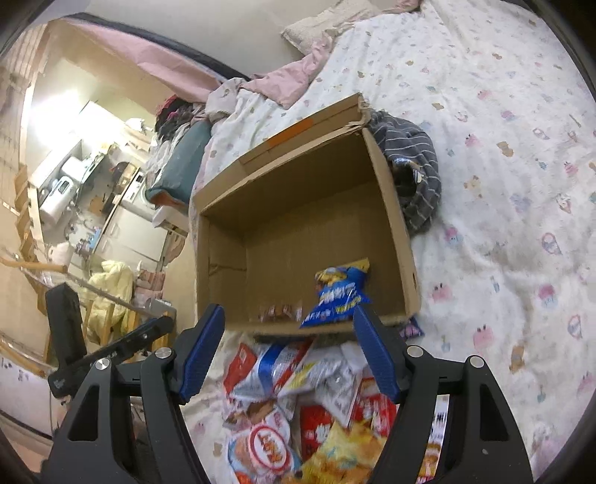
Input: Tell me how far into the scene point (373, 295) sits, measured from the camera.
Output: 253 millimetres
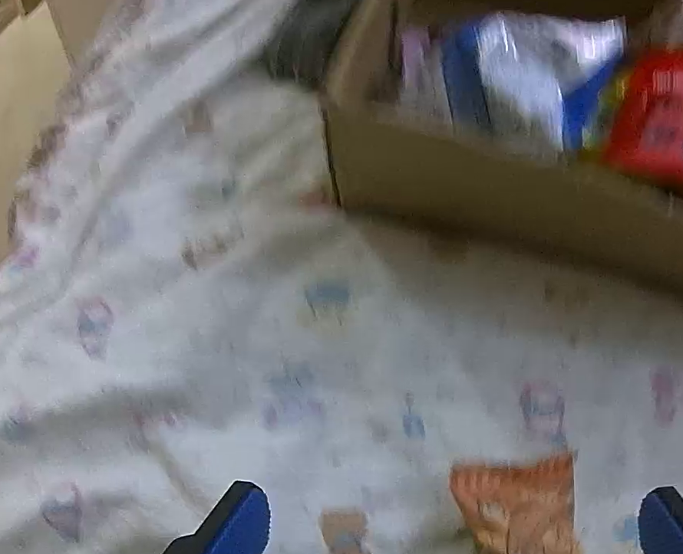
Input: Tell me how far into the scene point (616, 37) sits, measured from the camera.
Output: 166 millimetres
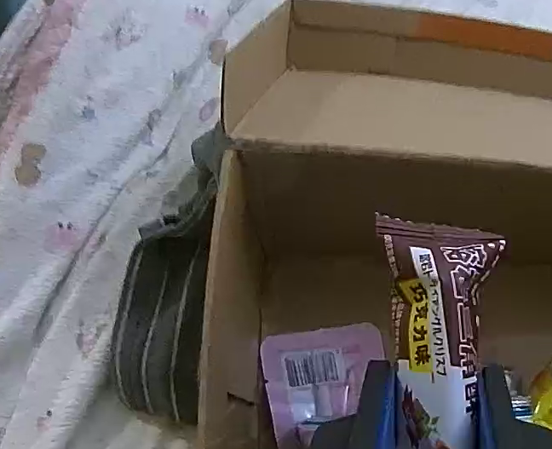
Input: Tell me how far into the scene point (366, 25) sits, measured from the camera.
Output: 322 millimetres
